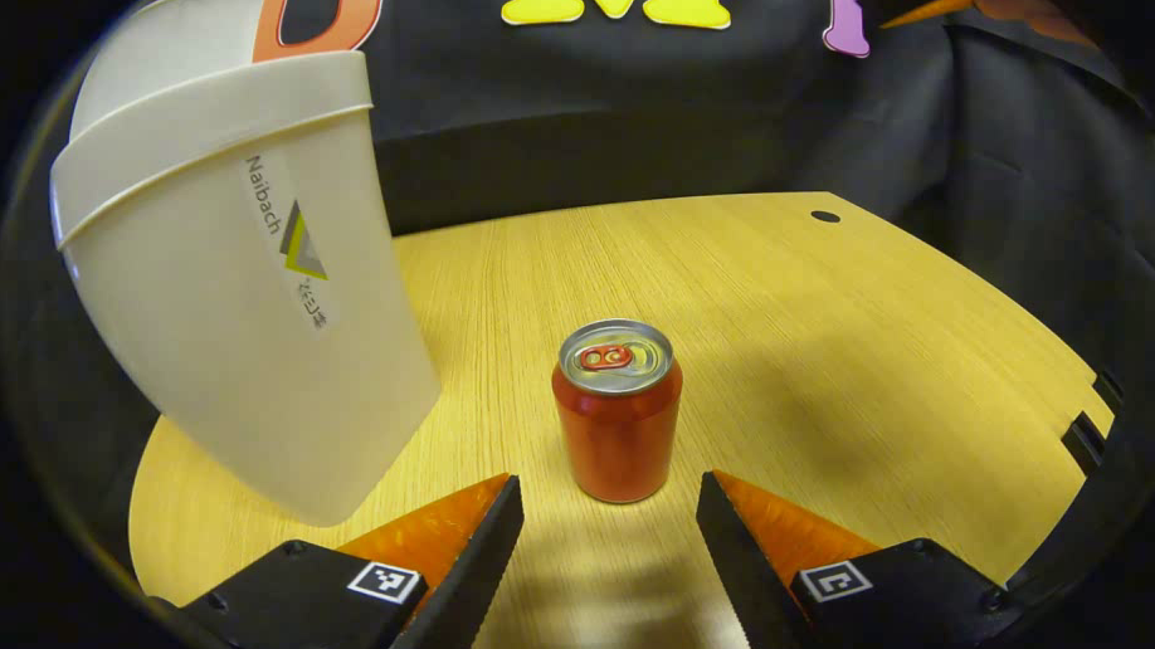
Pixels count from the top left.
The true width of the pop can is 5.2 cm.
